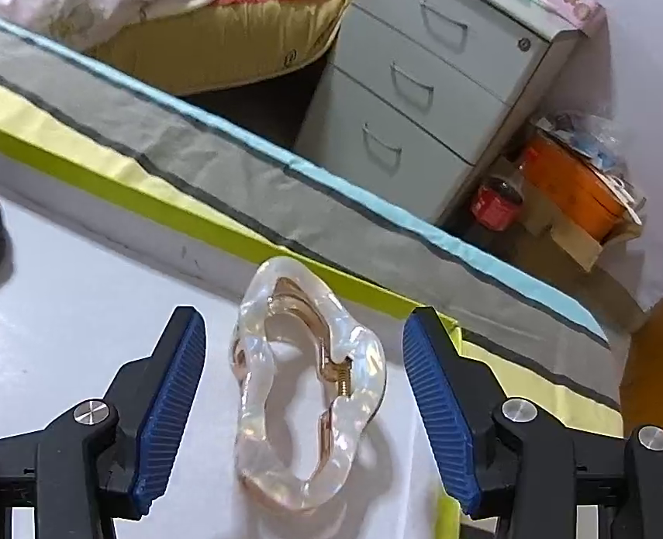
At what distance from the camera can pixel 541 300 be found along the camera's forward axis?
287 millimetres

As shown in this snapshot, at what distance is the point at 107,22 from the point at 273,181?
1.462 ft

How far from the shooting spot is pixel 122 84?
26.8cm

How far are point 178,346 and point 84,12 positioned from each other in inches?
22.30

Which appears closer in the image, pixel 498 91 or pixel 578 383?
pixel 578 383

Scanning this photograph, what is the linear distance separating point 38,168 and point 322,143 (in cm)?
91.5

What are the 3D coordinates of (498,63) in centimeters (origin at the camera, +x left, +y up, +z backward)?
(-29.8, 34.7, -74.0)

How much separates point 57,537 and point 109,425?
1.02 inches

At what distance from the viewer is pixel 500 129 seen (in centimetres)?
82.5

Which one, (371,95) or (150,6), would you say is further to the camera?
(371,95)

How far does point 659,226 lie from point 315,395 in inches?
49.60

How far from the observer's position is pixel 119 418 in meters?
0.08

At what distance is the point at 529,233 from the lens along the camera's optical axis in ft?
3.38

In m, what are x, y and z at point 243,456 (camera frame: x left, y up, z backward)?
(0.025, -0.056, -0.134)

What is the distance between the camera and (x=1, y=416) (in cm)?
13.1

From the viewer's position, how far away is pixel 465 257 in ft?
0.94

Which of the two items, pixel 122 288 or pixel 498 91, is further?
pixel 498 91

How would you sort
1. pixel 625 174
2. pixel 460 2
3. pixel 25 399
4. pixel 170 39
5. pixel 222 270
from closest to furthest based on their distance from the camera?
pixel 25 399, pixel 222 270, pixel 170 39, pixel 460 2, pixel 625 174

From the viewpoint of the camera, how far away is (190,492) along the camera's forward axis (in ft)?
0.48

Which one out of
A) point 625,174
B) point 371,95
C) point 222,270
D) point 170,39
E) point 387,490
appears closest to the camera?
point 387,490

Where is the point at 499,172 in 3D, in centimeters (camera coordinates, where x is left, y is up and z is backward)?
(-37.3, 20.4, -99.3)

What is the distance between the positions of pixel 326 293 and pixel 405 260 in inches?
3.85

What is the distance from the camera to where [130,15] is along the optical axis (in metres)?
0.55
